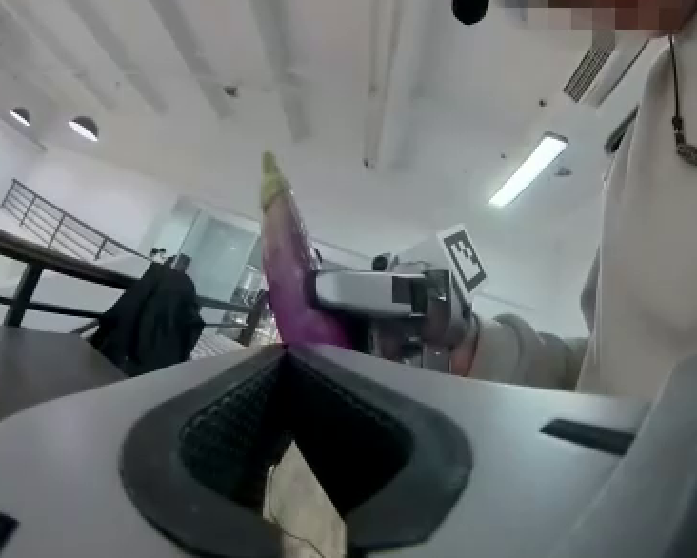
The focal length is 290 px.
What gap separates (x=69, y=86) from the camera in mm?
3045

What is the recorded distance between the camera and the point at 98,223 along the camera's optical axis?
398.2 centimetres

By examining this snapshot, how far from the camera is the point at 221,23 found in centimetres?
220.3

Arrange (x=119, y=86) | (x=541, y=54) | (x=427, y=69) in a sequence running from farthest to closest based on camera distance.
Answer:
(x=119, y=86) → (x=427, y=69) → (x=541, y=54)

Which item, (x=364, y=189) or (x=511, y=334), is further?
(x=364, y=189)

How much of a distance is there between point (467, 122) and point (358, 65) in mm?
1304

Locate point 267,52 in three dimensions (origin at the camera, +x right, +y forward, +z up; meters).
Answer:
(-0.776, 2.332, 2.361)

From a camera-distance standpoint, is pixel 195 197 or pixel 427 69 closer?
pixel 427 69

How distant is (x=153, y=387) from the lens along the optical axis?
0.241 ft

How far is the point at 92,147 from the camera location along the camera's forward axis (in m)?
4.07

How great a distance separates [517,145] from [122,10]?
16.753 feet

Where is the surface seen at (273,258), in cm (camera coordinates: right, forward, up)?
(-5.1, 19.3, 1.3)

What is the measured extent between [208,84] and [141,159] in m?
2.13

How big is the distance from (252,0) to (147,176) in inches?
147.07

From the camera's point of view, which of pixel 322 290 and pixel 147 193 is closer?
pixel 322 290

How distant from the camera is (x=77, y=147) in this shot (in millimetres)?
3948

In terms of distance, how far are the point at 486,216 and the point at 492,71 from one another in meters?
2.06

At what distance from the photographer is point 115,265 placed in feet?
8.15

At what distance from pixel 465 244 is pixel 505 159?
3.52 meters

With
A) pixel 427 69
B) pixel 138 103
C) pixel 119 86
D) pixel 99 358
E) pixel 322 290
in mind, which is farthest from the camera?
pixel 138 103

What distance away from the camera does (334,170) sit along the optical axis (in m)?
4.01

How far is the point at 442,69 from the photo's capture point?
7.220 feet

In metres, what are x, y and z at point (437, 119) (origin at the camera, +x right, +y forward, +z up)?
(1.029, 2.823, 1.672)
